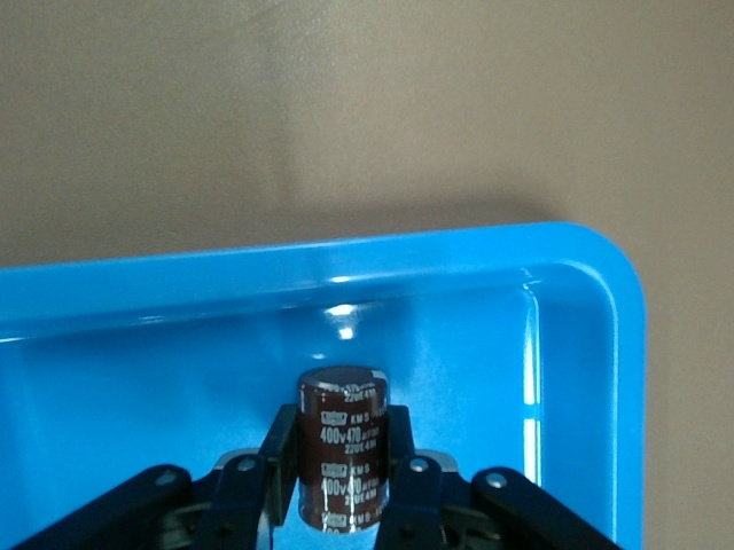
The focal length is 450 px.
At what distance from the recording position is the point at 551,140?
172 millimetres

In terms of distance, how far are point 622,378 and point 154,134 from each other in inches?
7.06

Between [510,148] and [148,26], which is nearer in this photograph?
[148,26]

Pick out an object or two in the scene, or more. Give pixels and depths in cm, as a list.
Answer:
- cylindrical capacitor [342,448]: 13.4 cm

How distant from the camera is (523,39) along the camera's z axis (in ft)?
0.541

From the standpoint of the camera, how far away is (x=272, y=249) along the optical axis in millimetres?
125

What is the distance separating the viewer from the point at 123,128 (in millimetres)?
142

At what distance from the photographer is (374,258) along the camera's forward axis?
0.131m

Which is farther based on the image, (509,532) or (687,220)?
(687,220)

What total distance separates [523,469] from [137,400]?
0.506 ft

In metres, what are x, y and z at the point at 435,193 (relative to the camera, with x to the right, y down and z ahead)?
(0.024, -0.032, 0.166)

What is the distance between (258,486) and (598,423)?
124 mm

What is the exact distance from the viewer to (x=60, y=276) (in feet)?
0.375

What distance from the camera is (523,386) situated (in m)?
0.182

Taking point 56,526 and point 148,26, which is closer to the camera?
point 56,526

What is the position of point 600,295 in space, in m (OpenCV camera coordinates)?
(0.079, 0.005, 0.152)

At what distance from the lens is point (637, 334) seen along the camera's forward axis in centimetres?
15.4

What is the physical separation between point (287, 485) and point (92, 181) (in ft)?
0.376
